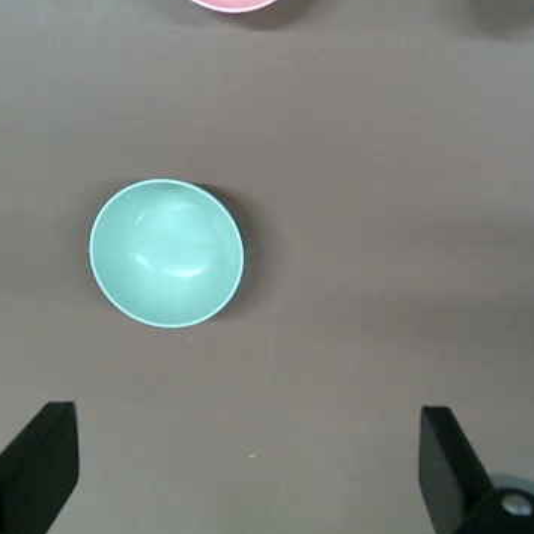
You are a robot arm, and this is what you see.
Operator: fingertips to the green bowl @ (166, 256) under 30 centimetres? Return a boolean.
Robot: false
